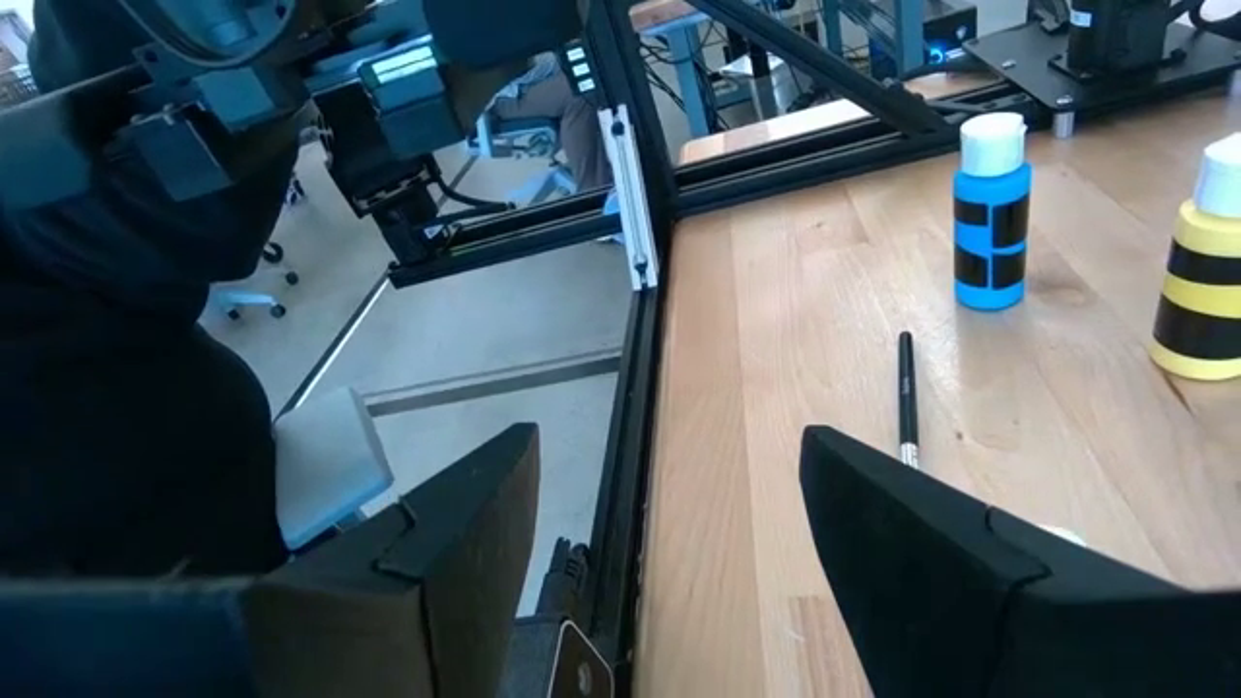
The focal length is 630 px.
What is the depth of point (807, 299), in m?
0.40
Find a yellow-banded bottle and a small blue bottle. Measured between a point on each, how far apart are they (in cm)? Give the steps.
Yellow-banded bottle: pixel (1195, 348), depth ≈ 25.9 cm
Small blue bottle: pixel (993, 181), depth ≈ 30.3 cm
Difference in the image plane ≈ 9.9 cm
Depth difference = 30.3 - 25.9 = 4.4 cm
Straight-line distance = √(difference in the image plane² + depth difference²) = √(9.9² + 4.4²) = 10.8 cm
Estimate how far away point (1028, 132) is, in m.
0.48
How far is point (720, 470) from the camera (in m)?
0.32
